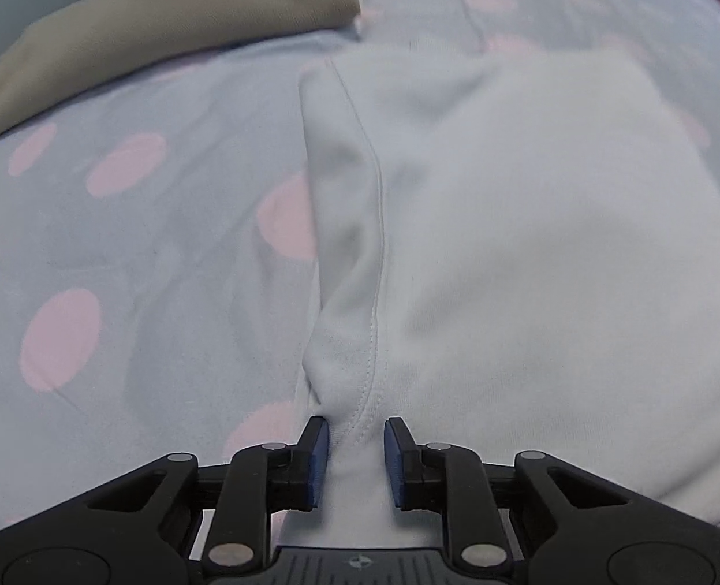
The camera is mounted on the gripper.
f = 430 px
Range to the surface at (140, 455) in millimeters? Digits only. 188
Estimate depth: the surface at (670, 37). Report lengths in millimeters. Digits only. 430
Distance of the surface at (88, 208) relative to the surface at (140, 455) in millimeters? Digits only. 202
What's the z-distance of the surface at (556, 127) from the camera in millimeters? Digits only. 229
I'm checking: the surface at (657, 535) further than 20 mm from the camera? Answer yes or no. yes
